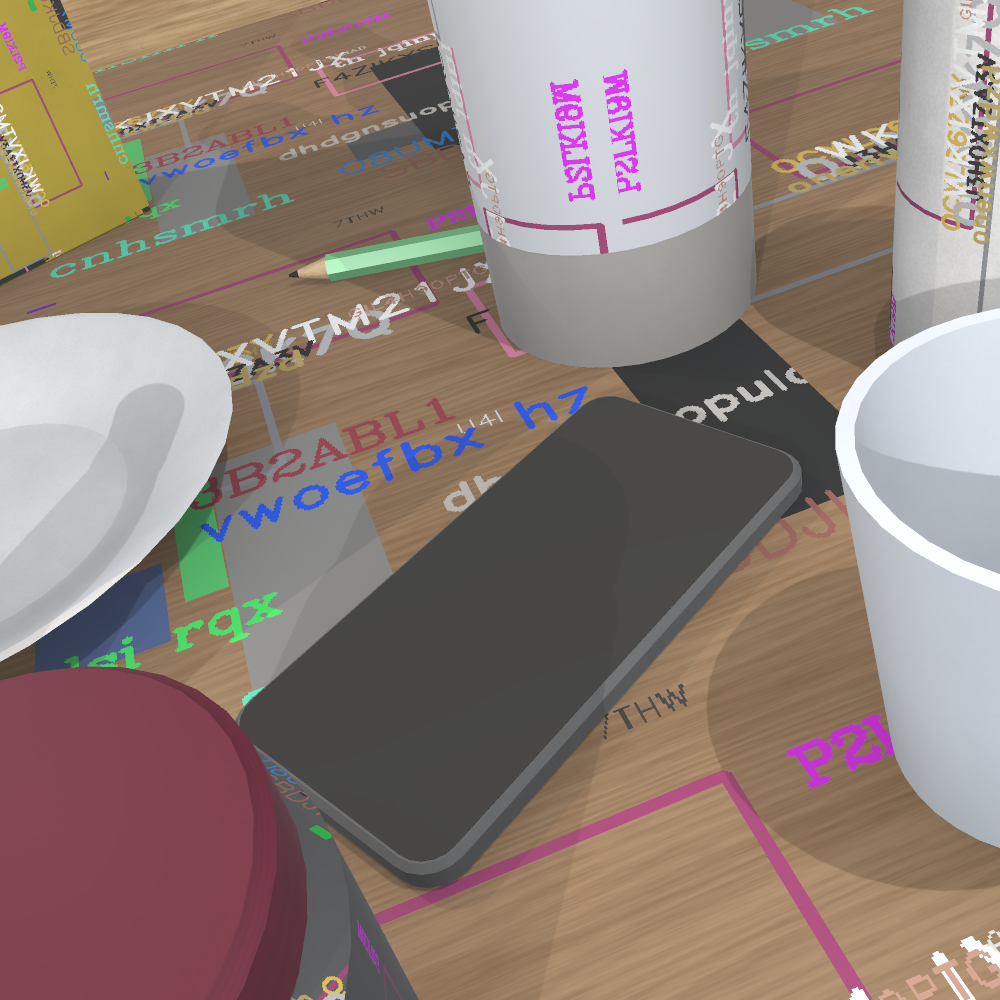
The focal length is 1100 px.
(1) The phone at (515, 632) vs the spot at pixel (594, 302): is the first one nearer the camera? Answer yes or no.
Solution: Yes
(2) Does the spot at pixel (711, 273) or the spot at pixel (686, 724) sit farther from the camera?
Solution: The spot at pixel (711, 273)
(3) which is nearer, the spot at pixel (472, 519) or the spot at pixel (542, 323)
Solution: The spot at pixel (472, 519)
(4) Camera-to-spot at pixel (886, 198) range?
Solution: 39.1 cm
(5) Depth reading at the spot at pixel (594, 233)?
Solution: 31.5 cm
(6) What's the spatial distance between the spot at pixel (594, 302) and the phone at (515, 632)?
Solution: 11.9 cm
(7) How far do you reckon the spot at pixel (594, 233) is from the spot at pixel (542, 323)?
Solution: 3.9 cm
